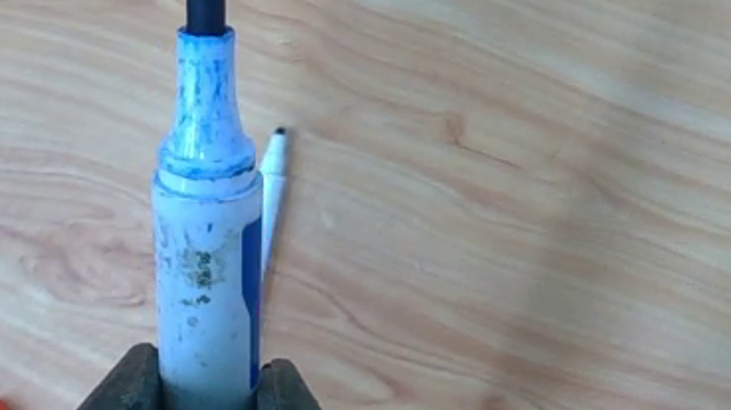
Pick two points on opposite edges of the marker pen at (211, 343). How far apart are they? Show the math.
True size ≈ 1.4 cm
Edge pixels: (157, 343), (260, 343)
Apparent size = 260 − 157 = 103 px
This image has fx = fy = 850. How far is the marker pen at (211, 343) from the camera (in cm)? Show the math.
Distance = focal length × true size ÷ apparent size = 850 × 1.4 ÷ 103 = 11.6 cm
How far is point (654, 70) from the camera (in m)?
0.23
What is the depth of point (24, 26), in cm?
28.4
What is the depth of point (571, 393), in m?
0.24
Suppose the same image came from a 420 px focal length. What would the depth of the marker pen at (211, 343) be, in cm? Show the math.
Distance = focal length × true size ÷ apparent size = 420 × 1.4 ÷ 103 = 5.7 cm
